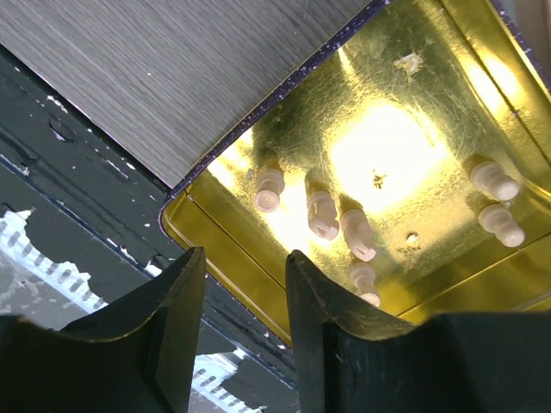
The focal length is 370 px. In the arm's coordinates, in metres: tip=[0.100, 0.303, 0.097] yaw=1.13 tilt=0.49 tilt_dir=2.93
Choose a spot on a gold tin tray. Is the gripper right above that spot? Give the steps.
Gold tin tray: at (425, 101)
Going straight down, the gripper lands at: (256, 205)
Offset right in the picture ≈ 0.088 m
Offset up in the picture ≈ 0.051 m
Picture right, in the arm's axes = (cos(yaw), sin(yaw)) = (cos(1.13), sin(1.13)) = (0.427, 0.904)
Picture up, in the arm's axes = (-sin(yaw), cos(yaw)) = (-0.904, 0.427)
Move = offset right × picture right + offset up × picture up = 0.088 × (0.427, 0.904) + 0.051 × (-0.904, 0.427) = (-0.009, 0.101) m
Target = tip + move = (0.100, 0.303) + (-0.009, 0.101) = (0.091, 0.404) m
Length of the move = √((-0.009)² + 0.101²) = 0.101 m
Lined up (within 0.02 m)? 0.101 ≥ 0.02, so no
